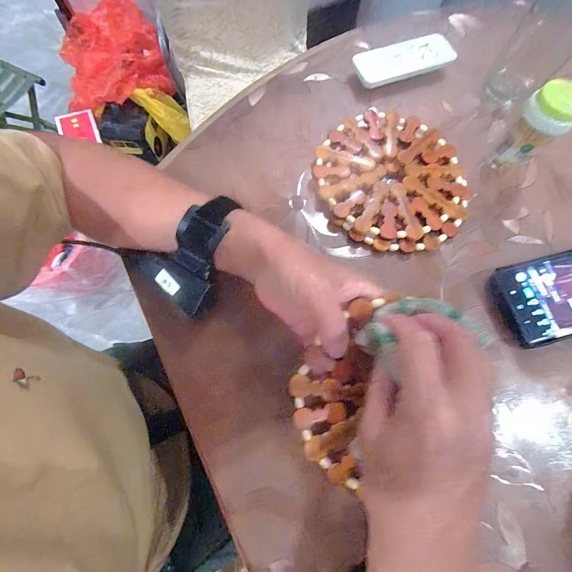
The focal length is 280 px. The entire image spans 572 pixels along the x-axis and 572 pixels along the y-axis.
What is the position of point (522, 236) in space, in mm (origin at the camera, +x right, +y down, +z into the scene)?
(257, -54, 309)

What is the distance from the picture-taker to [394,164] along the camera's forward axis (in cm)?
32.0

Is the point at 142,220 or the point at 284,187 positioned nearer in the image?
the point at 142,220

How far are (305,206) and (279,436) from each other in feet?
0.749

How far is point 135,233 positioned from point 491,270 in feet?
1.154

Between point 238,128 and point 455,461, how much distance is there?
14.31 inches

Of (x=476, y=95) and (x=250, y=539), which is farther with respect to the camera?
(x=476, y=95)

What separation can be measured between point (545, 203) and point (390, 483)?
0.355 metres

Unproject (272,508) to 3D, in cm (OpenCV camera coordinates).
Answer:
(-1.1, 17.8, 22.8)

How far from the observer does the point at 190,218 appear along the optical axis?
8.98 inches

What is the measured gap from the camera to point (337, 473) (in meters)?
0.228

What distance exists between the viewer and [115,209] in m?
0.248

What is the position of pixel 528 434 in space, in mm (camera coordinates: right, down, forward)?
(226, 139, 265)

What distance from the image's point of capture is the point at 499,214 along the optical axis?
12.43 inches

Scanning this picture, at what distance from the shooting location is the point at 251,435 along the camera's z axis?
24.5 centimetres

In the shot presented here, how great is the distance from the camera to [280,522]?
0.744 feet

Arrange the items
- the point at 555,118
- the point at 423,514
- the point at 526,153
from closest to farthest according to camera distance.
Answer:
the point at 423,514, the point at 555,118, the point at 526,153

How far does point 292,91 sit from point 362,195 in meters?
0.168

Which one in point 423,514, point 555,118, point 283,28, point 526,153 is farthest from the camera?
point 283,28

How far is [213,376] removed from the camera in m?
0.260

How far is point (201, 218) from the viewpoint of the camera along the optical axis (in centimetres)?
22.7

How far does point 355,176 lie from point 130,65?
1017mm

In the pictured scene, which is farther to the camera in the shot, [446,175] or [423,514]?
[446,175]
